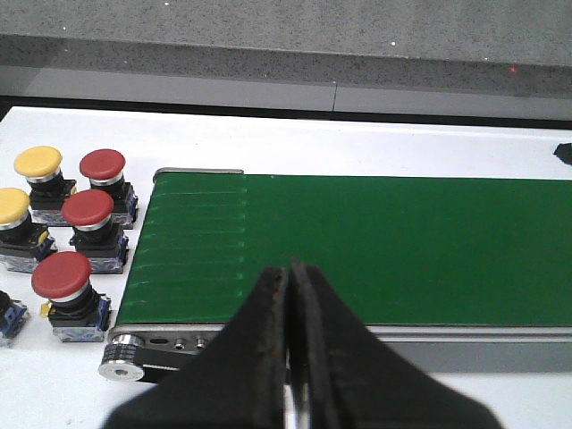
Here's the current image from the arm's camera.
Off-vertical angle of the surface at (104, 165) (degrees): 88 deg
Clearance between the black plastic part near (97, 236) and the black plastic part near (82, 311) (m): 0.047m
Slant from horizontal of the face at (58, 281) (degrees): 1 deg
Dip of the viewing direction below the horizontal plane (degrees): 47 deg
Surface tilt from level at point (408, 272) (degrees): 1 deg
